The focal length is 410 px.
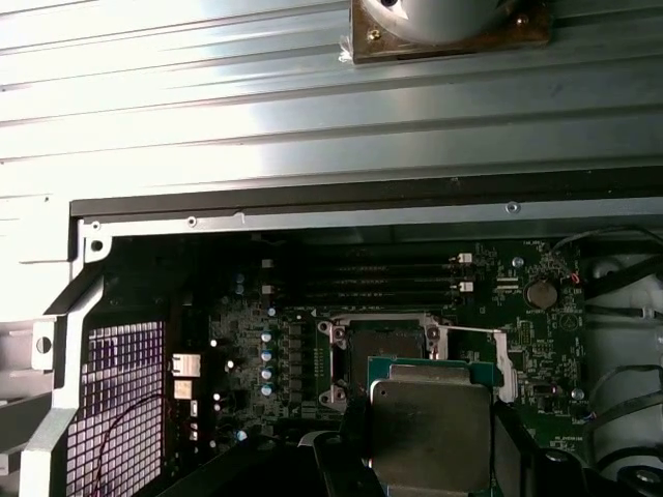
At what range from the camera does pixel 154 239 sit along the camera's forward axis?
0.247 m

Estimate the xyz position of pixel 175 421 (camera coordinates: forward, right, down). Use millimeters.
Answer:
(318, -120, 129)

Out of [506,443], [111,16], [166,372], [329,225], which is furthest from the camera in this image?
[111,16]

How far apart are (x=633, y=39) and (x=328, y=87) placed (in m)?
0.234

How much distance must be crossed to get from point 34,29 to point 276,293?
390 mm

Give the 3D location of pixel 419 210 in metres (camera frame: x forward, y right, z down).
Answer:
(0.165, 0.036, -0.018)

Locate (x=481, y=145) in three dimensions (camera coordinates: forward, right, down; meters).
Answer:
(0.322, 0.119, -0.087)

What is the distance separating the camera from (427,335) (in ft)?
0.984

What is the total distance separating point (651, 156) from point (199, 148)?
36.1 cm

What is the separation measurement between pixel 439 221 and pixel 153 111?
1.075 feet

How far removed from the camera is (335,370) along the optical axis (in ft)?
1.027

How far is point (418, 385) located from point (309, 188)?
9.0 centimetres

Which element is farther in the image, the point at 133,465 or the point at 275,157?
the point at 275,157

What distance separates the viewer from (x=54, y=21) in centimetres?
41.9

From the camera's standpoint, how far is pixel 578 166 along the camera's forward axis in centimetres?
30.6

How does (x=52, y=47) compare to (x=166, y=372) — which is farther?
(x=52, y=47)

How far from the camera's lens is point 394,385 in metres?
0.141

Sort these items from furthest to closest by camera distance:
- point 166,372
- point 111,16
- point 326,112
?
point 111,16, point 326,112, point 166,372

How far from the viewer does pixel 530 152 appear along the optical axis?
0.313 m

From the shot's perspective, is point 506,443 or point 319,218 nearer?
point 506,443

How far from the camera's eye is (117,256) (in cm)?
21.5

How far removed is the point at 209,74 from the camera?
0.376 meters

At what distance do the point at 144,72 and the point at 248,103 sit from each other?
0.115 meters
